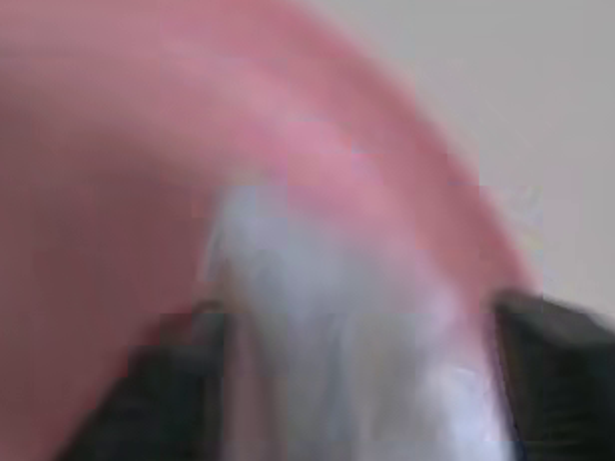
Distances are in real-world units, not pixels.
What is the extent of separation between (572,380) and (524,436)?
1.4cm

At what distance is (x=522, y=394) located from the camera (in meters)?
0.088

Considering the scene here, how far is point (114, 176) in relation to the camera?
15.9 cm

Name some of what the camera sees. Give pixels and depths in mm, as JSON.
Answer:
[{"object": "crumpled white wad", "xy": [330, 422], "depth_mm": 101}]

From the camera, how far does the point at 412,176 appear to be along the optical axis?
205mm

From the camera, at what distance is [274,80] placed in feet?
0.608

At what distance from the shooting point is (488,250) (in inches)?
8.19

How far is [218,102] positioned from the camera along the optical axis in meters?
0.177

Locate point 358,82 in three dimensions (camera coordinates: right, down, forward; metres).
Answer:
(0.013, -0.037, 0.200)

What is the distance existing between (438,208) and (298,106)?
0.047 metres

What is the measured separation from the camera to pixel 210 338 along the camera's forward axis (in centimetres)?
8.4

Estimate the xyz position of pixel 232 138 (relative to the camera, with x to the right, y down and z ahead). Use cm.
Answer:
(-1.7, -2.1, 17.9)

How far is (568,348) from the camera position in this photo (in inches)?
3.11
